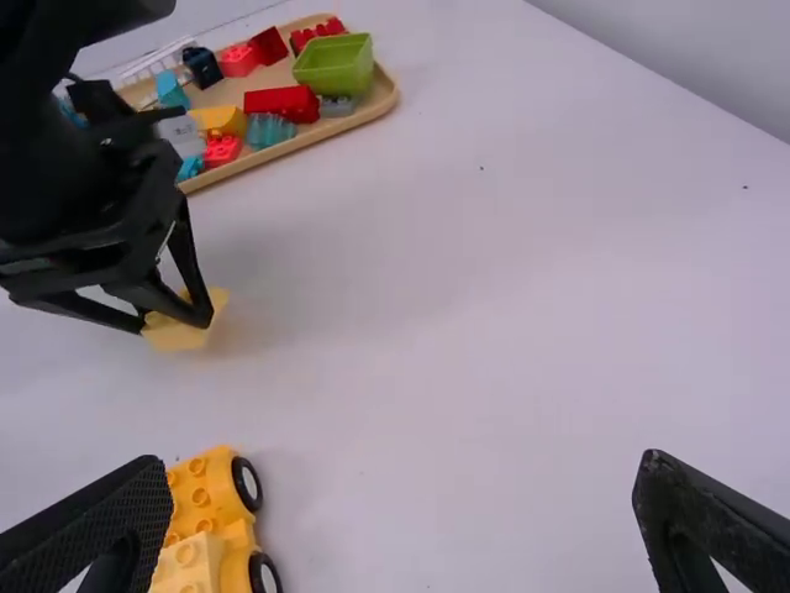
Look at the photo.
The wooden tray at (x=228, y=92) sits 54.3 centimeters from the camera.
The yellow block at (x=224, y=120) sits 44.4 centimeters from the camera.
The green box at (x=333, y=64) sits 46.5 centimeters from the camera.
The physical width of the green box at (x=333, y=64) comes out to 7.3 centimeters.
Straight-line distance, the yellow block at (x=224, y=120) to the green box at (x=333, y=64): 11.8 centimeters.
